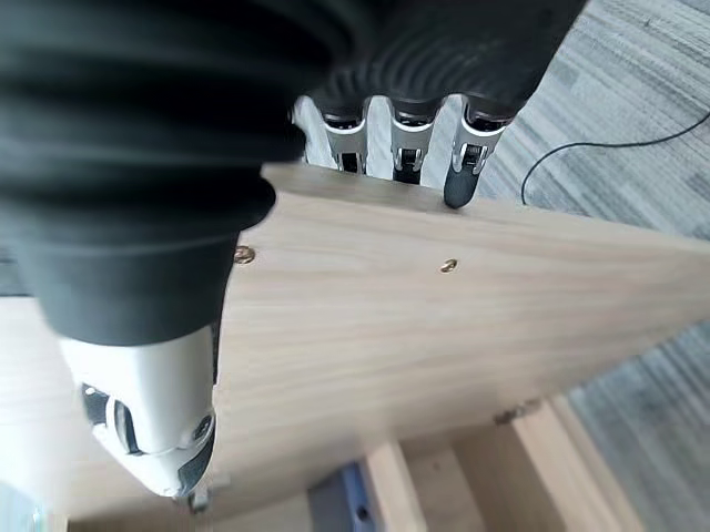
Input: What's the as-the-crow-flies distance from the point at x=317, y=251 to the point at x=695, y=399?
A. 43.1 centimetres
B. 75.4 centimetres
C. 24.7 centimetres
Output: B
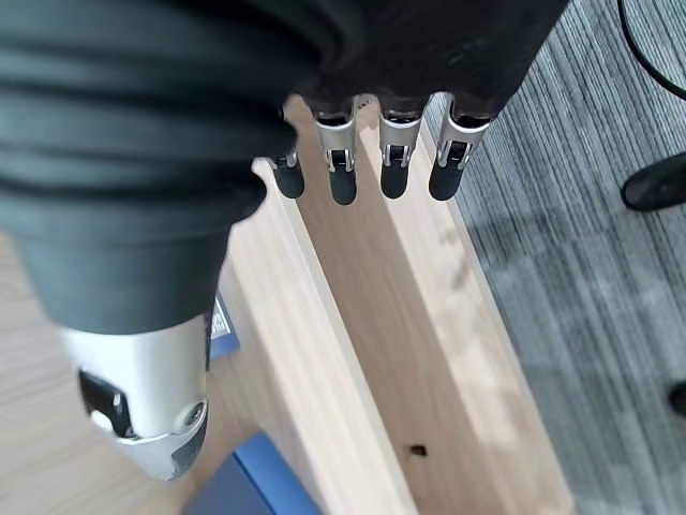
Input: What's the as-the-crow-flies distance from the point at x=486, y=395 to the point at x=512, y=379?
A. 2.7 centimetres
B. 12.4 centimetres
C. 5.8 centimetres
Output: C
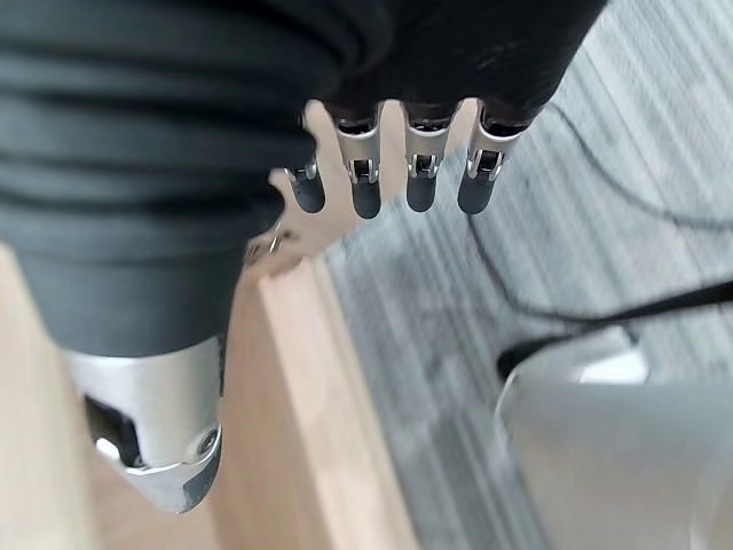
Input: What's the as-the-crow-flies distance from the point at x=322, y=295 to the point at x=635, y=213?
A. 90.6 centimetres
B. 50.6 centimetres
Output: B
